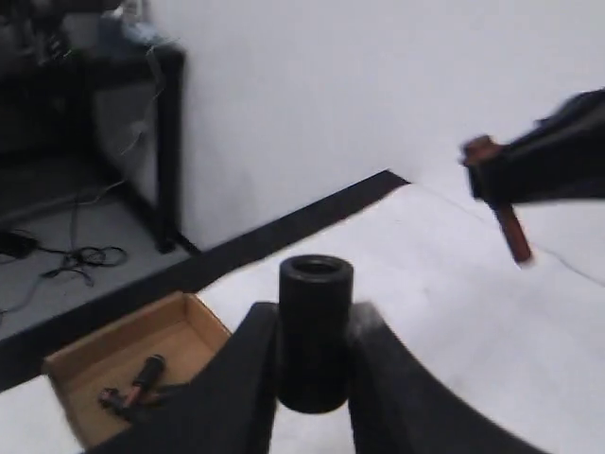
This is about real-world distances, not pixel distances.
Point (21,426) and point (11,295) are 47.4 inches apart.
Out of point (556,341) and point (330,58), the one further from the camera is point (330,58).
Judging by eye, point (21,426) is 16.1 inches from the camera.
